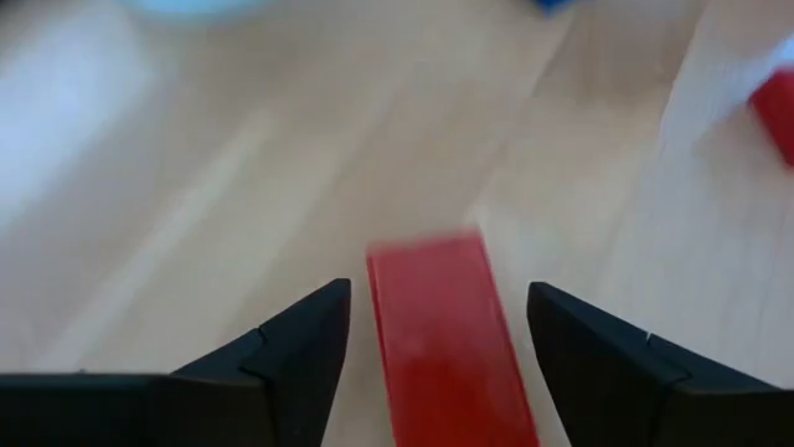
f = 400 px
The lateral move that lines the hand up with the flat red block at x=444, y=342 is 2 millimetres to the right.
